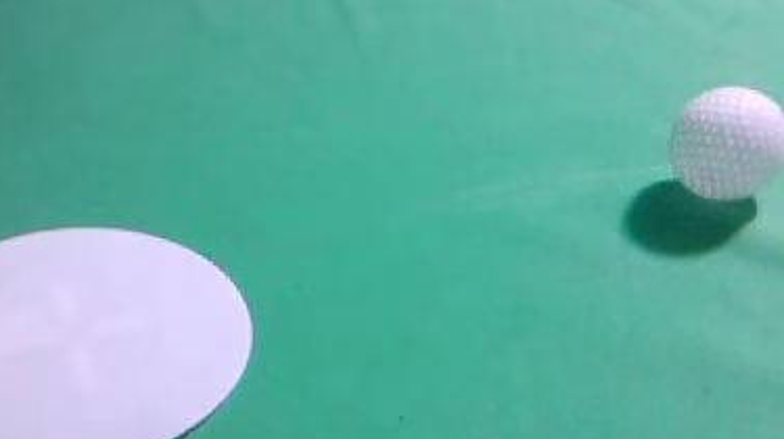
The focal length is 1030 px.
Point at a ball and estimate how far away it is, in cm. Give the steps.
Position in the image: (730, 134)
Edge pixels: (730, 86), (730, 199)
Span in the image = 199 − 86 = 113 px
Real span ≈ 4.0 cm
Depth = focal length × real span / span in the image = 1030 × 4.0 / 113 = 36.5 cm
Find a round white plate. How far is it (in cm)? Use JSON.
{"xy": [76, 345], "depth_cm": 34.4}
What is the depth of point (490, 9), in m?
0.54
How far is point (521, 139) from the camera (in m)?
0.43
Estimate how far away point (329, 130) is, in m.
0.46
